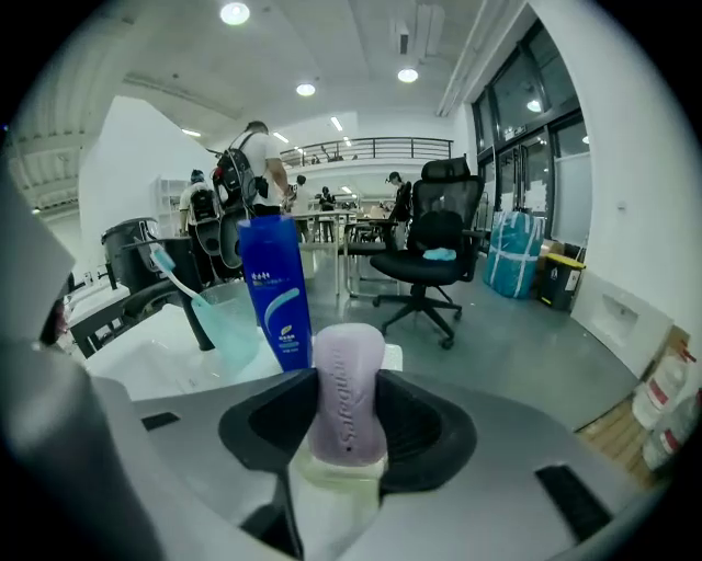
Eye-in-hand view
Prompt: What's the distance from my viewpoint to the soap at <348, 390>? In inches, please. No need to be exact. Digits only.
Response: 3

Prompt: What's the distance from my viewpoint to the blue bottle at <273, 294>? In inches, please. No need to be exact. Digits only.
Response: 6

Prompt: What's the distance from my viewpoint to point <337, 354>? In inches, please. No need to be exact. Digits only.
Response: 4

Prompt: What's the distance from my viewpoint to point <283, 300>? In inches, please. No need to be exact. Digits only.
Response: 6

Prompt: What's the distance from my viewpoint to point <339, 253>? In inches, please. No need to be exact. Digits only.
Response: 54

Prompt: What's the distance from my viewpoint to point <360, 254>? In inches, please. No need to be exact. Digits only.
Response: 51

